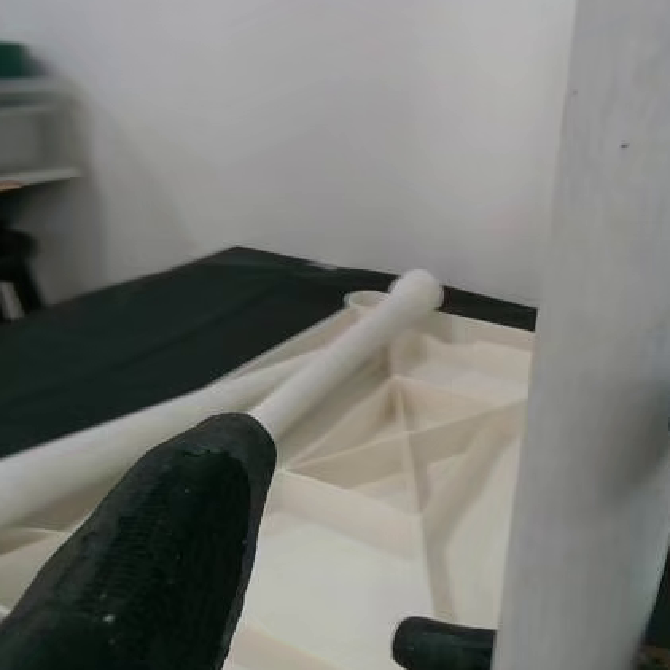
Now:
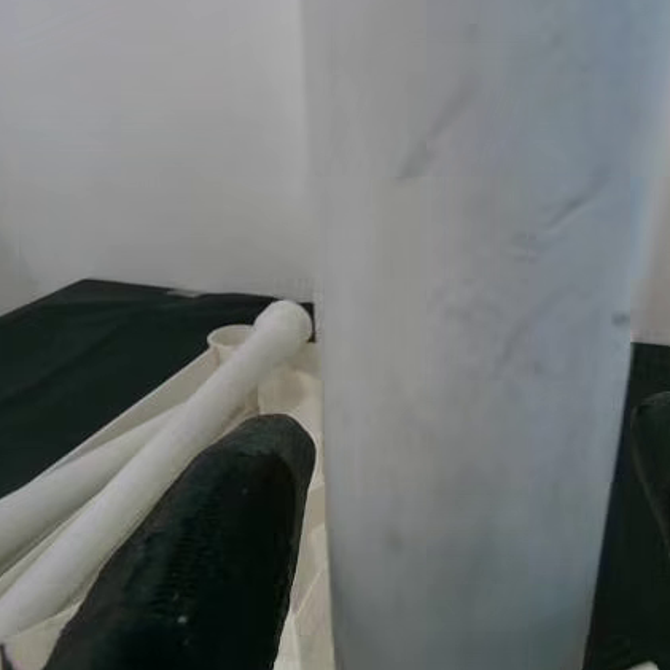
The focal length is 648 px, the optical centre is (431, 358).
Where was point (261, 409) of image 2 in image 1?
[388, 365]
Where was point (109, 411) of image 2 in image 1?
[256, 351]
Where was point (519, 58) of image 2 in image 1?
out of view
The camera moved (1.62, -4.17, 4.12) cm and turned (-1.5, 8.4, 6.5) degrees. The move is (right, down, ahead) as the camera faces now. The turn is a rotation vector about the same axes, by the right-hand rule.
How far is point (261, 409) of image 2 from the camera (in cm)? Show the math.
In image 1: (388, 365)
Lens distortion: small
Corrected for the turn = (388, 365) rotated by (1.5, -8.4, -6.5) degrees = (291, 358)
Parallax in y = 358 - 409 = -51 px
Pixels from centre = 358 - 358 = 0 px
Depth = (focal length * move down - pixels from centre * move ahead) / parallax = (648 * (-4.17) - 0 * 4.12) / (-51) = (-2702.16 - 0) / (-51) = -2702.16 / (-51) = 53.0 cm
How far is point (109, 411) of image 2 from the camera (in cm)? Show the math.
In image 1: (256, 351)
Lens distortion: small
Corrected for the turn = (256, 351) rotated by (1.5, -8.4, -6.5) degrees = (149, 360)
Parallax in y = 360 - 411 = -51 px
Pixels from centre = 360 - 358 = 2 px
Depth = (focal length * move down - pixels from centre * move ahead) / parallax = (648 * (-4.17) - 2 * 4.12) / (-51) = (-2702.16 - 8.24) / (-51) = -2710.4 / (-51) = 53.1 cm
